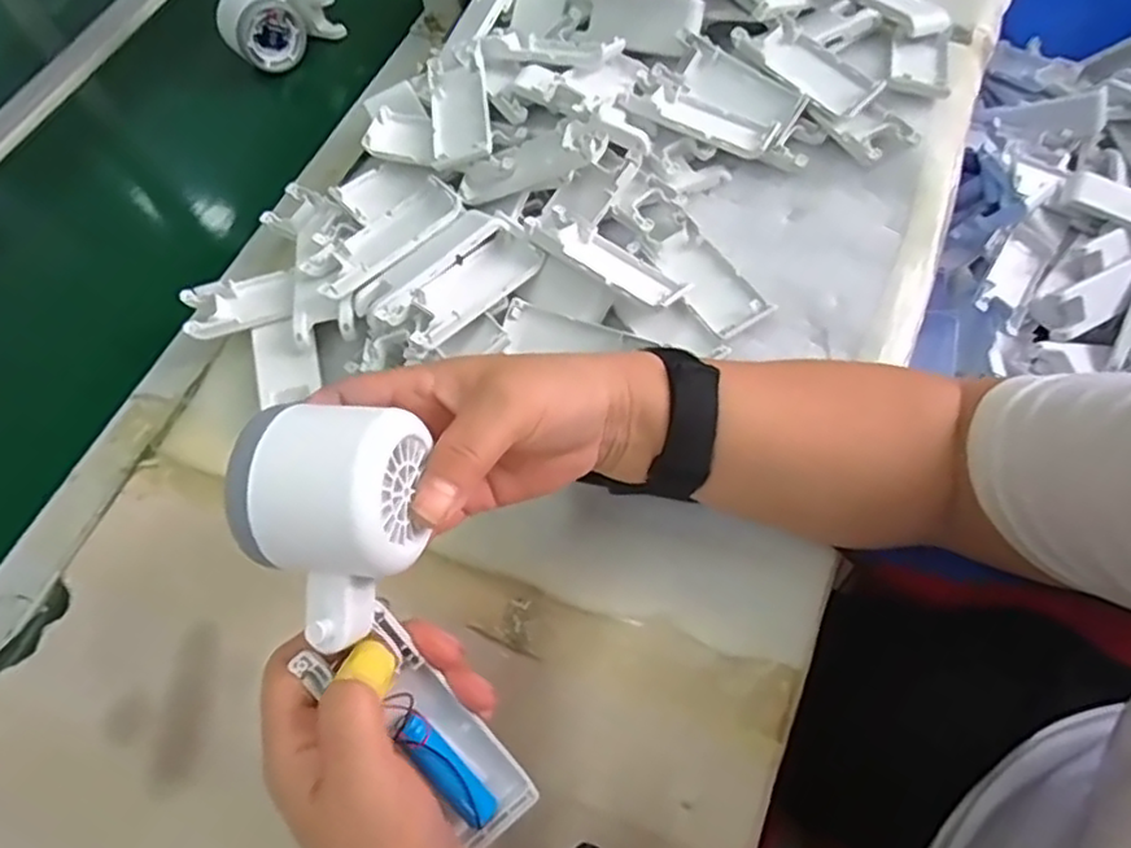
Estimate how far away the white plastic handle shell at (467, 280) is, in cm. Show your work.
Endpoints: (410, 340), (534, 245)
Real size ~ 9.6 cm
Size in pixels = sqrt((534 - 410)**2 + (340 - 245)**2) = 156 px
Focal length ~ 750 px
Distance = focal length * real size / size in pixels = 750 * 9.6 / 156 = 46.2 cm
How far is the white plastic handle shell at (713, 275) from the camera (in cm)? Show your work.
Endpoints: (638, 200), (751, 325)
Real size ~ 10.8 cm
Size in pixels = sqrt((751 - 638)**2 + (325 - 200)**2) = 169 px
Distance = focal length * real size / size in pixels = 750 * 10.8 / 169 = 47.9 cm
